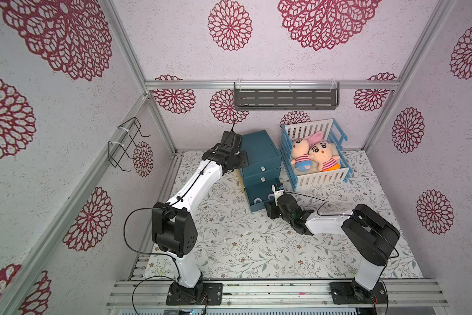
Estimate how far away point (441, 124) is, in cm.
76.5
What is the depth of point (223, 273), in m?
0.805
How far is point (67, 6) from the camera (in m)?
0.587
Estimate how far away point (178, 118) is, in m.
1.112
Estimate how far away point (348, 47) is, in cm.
84.7
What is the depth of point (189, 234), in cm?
49.1
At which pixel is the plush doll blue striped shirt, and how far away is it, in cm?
(304, 163), 105.6 cm
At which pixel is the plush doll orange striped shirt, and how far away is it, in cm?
(321, 153), 102.5 cm
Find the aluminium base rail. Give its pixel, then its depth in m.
(337, 293), 0.754 m
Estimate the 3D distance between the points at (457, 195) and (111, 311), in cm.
129.3
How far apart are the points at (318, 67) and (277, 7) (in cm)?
29.7
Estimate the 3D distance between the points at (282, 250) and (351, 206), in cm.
41.8
